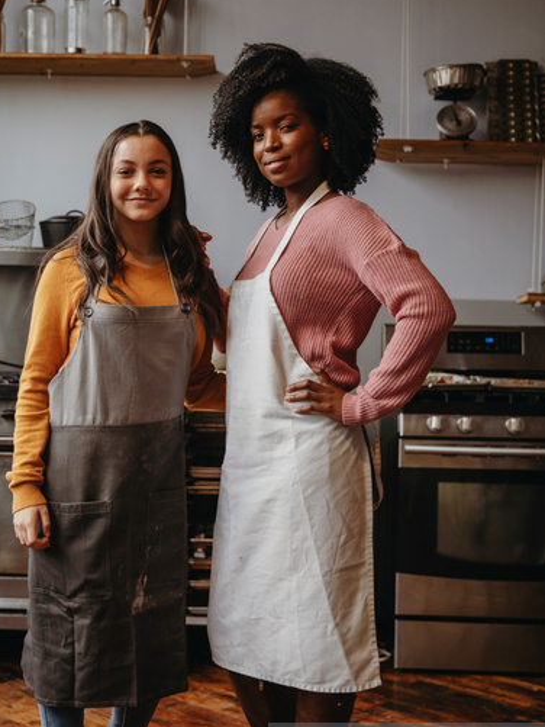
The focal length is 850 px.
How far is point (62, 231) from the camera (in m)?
3.102
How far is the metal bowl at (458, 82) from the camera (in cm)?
309.2
